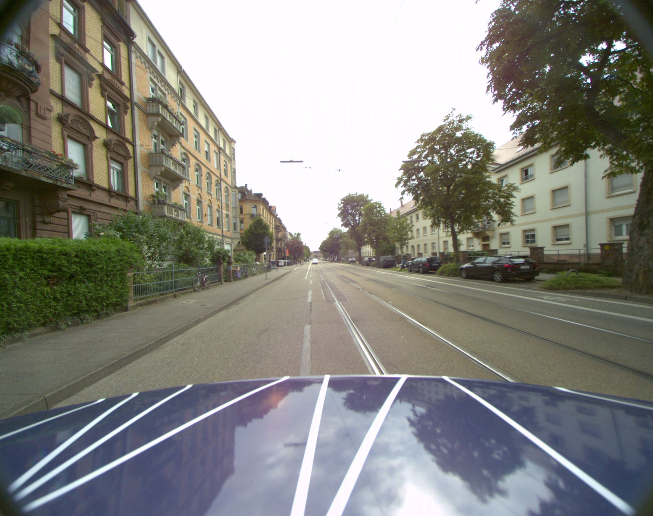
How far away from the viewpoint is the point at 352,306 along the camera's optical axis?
7455 millimetres

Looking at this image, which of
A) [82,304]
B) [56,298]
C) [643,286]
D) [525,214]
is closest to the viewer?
[56,298]

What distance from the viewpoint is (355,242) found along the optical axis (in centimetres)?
5521

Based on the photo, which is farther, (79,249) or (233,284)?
(233,284)

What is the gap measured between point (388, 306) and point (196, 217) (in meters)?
23.2

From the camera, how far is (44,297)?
4913mm

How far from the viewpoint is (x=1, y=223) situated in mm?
9228

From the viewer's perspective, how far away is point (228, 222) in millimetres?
32744

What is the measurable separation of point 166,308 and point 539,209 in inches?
1105

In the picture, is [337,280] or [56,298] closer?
[56,298]

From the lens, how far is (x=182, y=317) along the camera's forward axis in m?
6.97

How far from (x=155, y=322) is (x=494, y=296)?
11.1m

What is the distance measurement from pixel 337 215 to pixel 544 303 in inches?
1690

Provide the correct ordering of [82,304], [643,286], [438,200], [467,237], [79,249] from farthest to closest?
[467,237]
[438,200]
[643,286]
[79,249]
[82,304]

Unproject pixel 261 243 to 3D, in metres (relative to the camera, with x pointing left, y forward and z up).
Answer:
(11.10, 38.12, 2.82)

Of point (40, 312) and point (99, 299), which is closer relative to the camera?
point (40, 312)

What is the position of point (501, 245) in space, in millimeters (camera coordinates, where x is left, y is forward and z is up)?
(-18727, 24696, 1677)

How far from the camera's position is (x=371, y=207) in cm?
3569

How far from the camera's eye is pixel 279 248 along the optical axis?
76493 millimetres

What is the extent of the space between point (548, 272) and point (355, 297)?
42.9 feet

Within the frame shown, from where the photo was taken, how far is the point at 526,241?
2191 centimetres

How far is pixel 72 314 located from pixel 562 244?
28.5 meters

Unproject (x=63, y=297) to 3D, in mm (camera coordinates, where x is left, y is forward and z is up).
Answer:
(6103, 5305, -856)
